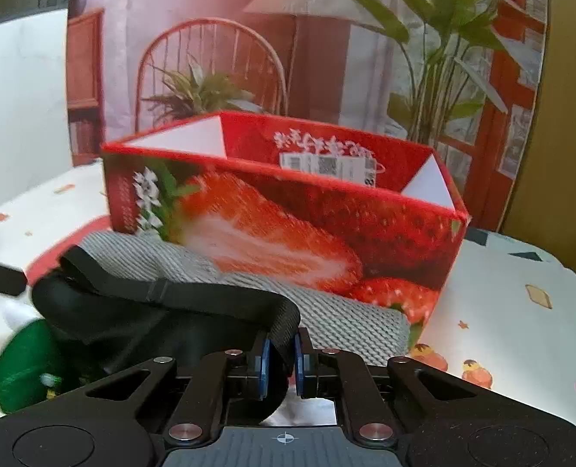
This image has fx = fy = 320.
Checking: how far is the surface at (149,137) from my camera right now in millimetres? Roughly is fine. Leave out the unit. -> 318
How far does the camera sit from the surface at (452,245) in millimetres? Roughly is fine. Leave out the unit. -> 193
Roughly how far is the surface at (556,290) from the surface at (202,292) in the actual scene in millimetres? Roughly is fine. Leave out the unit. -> 480
